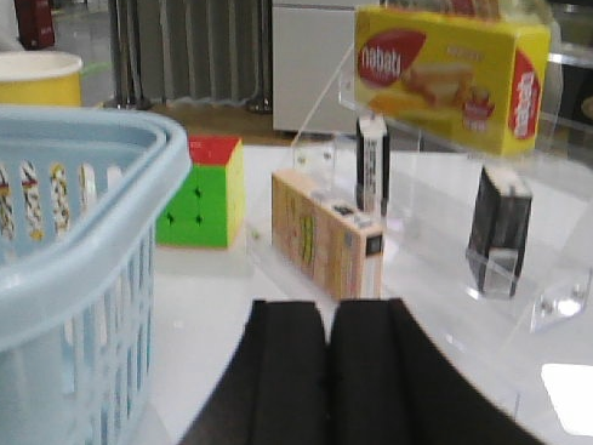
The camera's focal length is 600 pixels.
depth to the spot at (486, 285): 0.400 meters.
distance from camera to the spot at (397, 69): 0.516 meters.
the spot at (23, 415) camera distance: 0.245 meters.
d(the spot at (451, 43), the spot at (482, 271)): 0.180 meters.
